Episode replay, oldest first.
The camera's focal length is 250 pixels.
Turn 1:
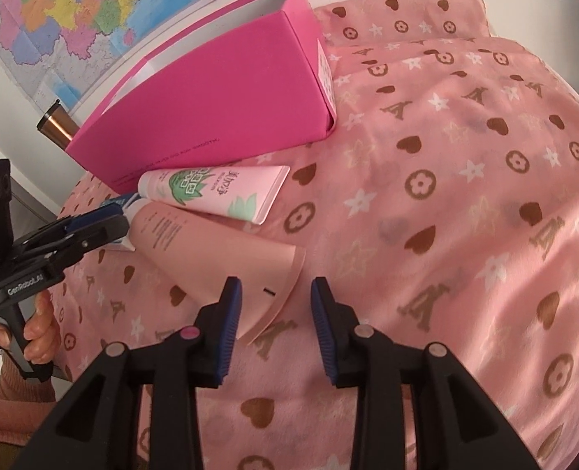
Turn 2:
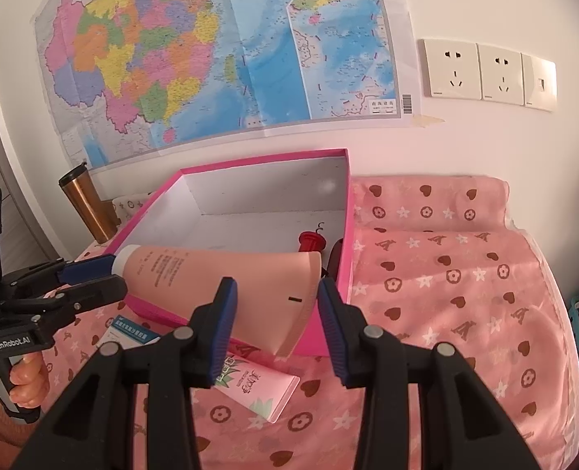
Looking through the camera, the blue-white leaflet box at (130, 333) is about two hundred sixty-two millimetres away.
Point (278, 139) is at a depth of three hundred seventy-nine millimetres.
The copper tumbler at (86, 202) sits four hundred forty-one millimetres from the camera.
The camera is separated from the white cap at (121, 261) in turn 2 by one hundred sixty-six millimetres.
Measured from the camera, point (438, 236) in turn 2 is three hundred nineteen millimetres away.
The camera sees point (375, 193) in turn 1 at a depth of one hundred forty-three millimetres.
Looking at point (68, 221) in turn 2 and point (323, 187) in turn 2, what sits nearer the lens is point (323, 187) in turn 2.
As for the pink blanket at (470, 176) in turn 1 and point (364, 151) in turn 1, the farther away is point (364, 151) in turn 1.
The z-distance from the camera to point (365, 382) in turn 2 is sixty-seven millimetres.
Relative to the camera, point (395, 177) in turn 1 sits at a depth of one hundred forty-two millimetres.
